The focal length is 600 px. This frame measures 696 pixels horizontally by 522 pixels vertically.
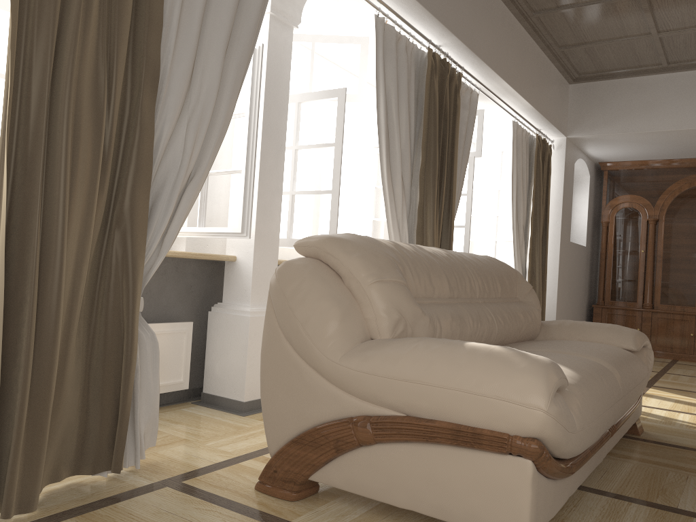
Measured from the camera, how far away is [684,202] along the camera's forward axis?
22.7 ft

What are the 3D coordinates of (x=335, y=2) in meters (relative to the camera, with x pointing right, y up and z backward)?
(-0.07, 1.49, -3.48)

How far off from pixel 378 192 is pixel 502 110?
1445 millimetres

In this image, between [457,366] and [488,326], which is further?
[488,326]

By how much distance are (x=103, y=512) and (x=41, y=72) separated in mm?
1295

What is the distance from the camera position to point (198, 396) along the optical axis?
3.34 metres

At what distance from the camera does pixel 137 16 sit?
2049mm

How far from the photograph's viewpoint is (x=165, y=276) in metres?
3.13

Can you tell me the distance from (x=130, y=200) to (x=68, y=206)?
0.24 metres

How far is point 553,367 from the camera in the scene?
5.45 ft

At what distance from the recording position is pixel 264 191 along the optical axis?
10.5ft

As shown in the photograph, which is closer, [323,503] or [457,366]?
[457,366]

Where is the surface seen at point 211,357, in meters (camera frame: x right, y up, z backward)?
(-0.73, -0.51, -3.20)

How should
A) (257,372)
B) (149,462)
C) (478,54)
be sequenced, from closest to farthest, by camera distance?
1. (149,462)
2. (257,372)
3. (478,54)

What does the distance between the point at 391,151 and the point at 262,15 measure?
1.26 m

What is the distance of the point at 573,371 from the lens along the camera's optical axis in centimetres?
207

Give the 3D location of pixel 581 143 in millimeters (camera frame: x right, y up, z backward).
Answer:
(2521, 1266, -6509)

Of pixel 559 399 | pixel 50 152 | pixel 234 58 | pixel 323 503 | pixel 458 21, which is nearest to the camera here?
pixel 559 399

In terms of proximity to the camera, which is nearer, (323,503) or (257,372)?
(323,503)

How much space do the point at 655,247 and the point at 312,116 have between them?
483cm

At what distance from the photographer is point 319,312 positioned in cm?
197

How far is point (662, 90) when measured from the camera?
5.80m

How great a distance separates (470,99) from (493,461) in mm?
3419
